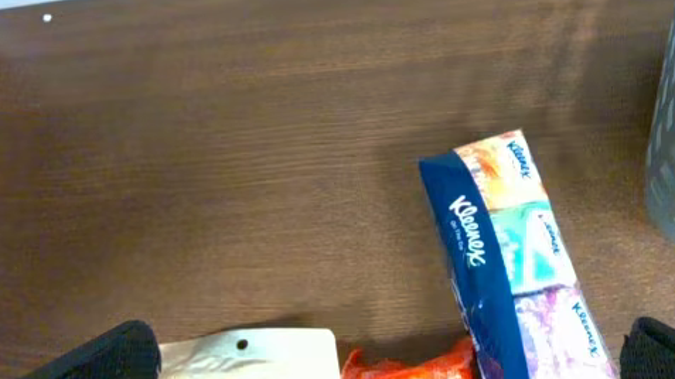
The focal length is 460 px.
Operator: What left/right and up/down correction puts the glossy tissue pack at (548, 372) dead ahead of the jaws?
[A] right 7.7 cm; up 12.3 cm
[B] left 7.7 cm; down 12.3 cm
[C] left 7.7 cm; up 12.3 cm
[D] right 7.7 cm; down 12.3 cm
Robot: [D]
Operator: Along the gripper's pointing direction, how far is the fingertip plane from the glossy tissue pack?
[A] 29.3 cm
[B] 10.2 cm
[C] 17.3 cm
Robot: [B]
